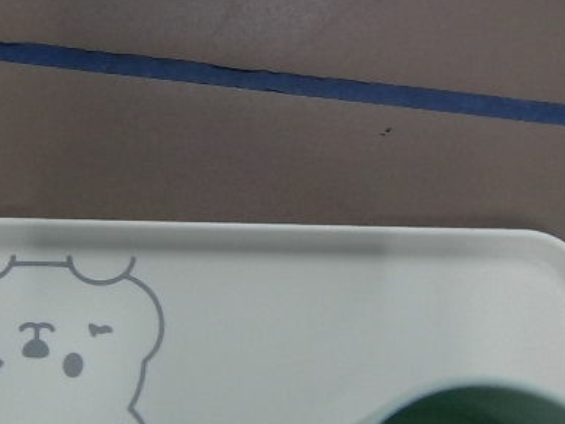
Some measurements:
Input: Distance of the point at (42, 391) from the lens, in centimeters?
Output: 26.7 centimeters
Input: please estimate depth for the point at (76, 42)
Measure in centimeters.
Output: 29.0 centimeters
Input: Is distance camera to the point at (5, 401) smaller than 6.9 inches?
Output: no
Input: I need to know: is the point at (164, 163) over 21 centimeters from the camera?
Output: yes
